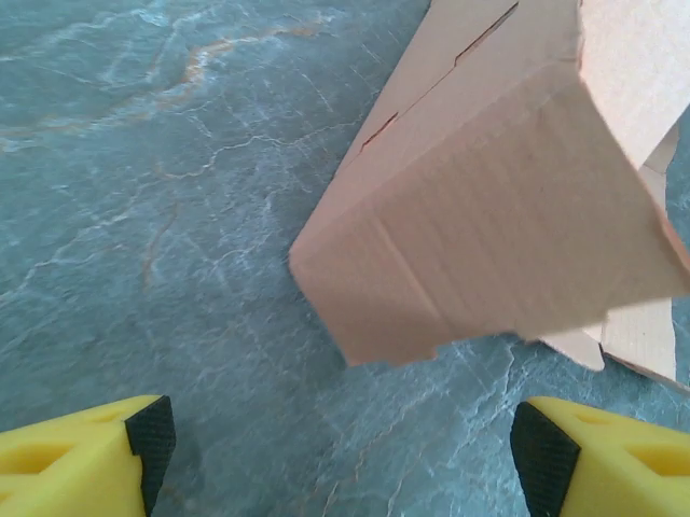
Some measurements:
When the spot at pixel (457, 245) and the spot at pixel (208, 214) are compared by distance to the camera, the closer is the spot at pixel (457, 245).
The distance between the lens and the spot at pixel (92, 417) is 0.078 m.
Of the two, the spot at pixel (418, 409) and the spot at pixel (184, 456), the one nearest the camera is the spot at pixel (184, 456).
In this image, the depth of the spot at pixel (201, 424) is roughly 0.116 m.
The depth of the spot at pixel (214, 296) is 0.131 m.
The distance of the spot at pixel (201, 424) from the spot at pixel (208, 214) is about 0.066 m.
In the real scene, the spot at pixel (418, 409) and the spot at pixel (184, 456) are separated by 0.075 m, point to point.
